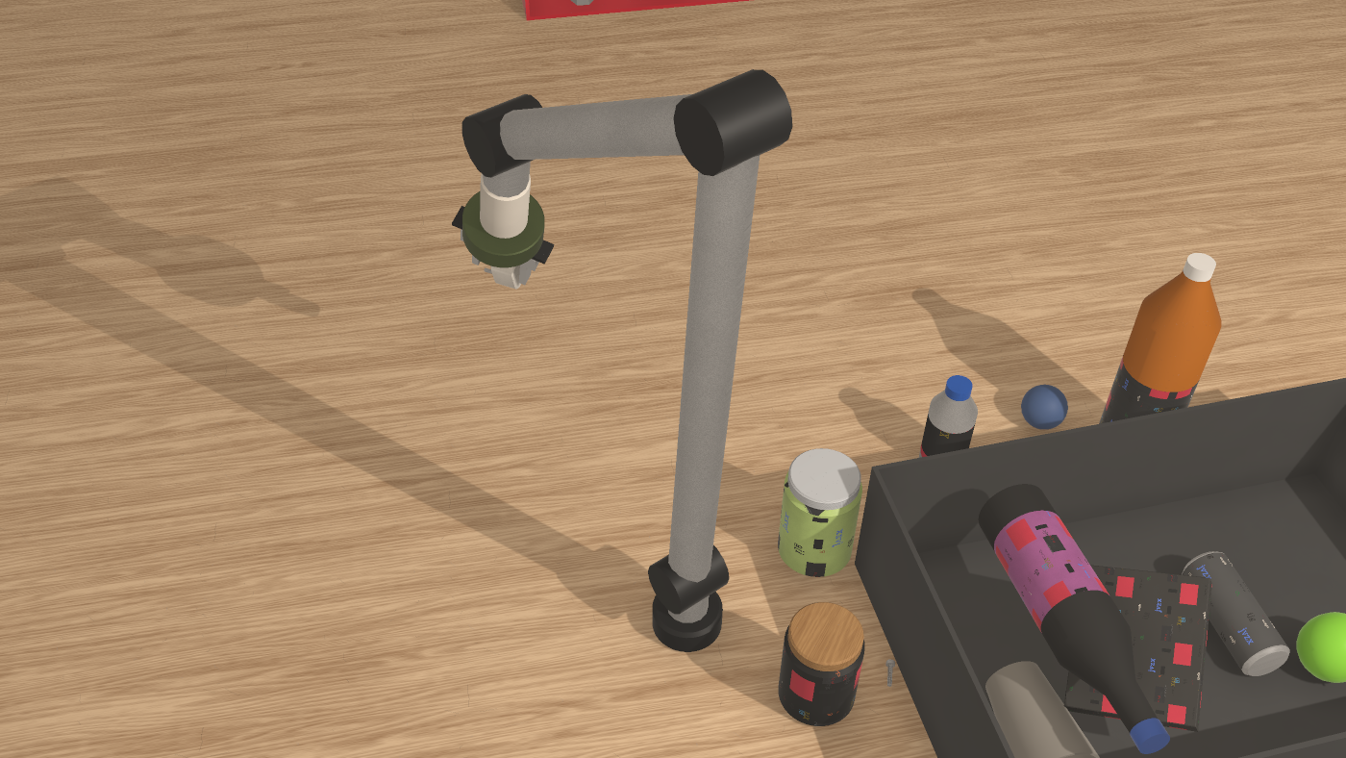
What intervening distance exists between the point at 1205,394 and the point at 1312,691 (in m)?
0.44

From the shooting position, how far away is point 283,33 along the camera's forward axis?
2.31m

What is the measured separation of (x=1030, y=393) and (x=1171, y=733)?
45.3 centimetres

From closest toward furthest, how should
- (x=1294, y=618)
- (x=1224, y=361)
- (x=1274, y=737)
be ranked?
1. (x=1274, y=737)
2. (x=1294, y=618)
3. (x=1224, y=361)

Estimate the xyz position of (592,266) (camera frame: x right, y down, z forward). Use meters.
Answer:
(-0.115, -0.160, 1.868)

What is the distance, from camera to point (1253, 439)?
4.968 feet

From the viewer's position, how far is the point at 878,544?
1404mm

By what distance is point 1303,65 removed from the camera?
2.27 meters

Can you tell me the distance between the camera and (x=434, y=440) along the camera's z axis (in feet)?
5.35

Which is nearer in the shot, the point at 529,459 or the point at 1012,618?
the point at 1012,618

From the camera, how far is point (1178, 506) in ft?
5.13

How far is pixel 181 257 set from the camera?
187.4 cm

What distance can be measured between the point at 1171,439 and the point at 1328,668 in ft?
0.94

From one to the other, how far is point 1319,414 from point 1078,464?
0.997ft

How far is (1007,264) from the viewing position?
6.173ft

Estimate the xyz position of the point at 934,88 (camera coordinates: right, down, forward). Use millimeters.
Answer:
(441, -489, 2203)

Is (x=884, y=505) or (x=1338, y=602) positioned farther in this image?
(x=1338, y=602)
